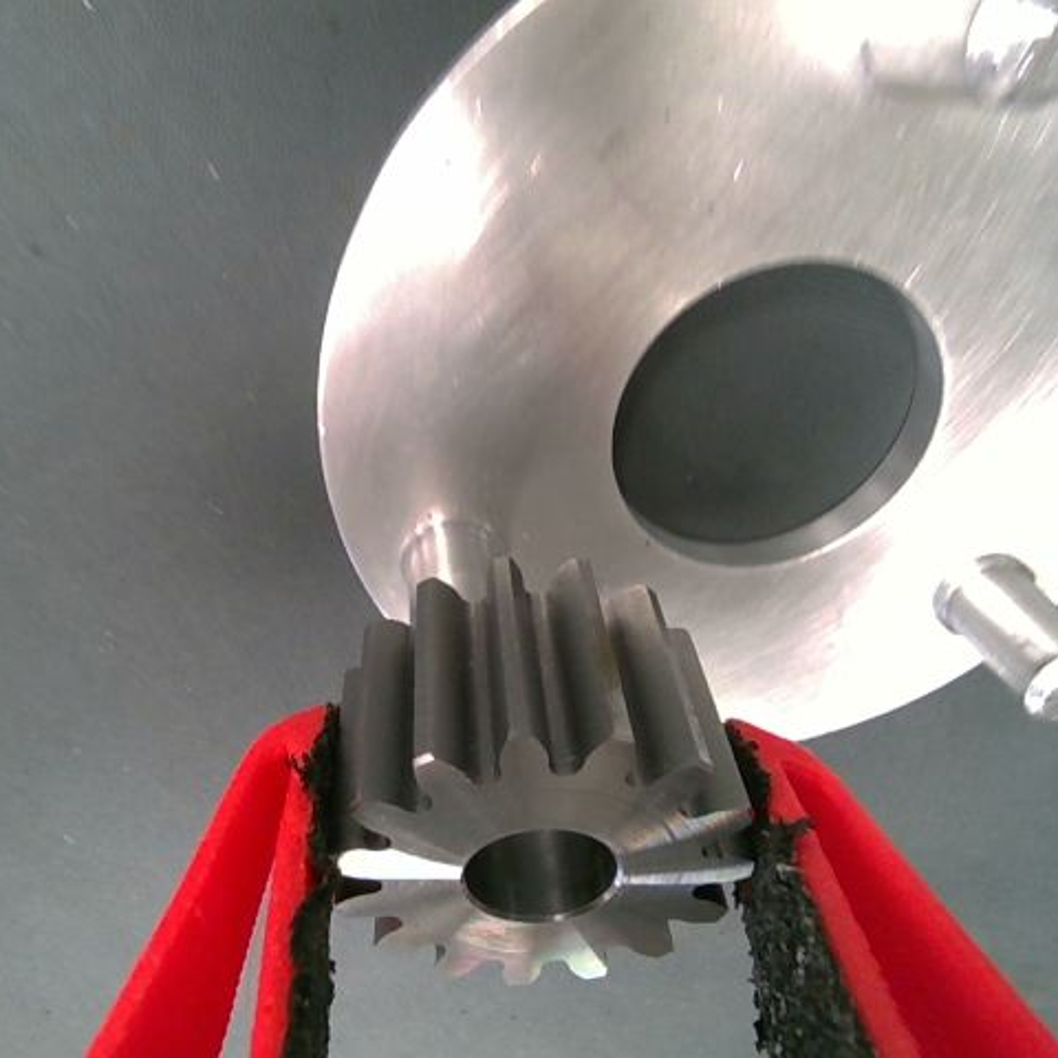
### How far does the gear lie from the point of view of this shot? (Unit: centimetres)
7.8

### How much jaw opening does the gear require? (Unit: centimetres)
3.7

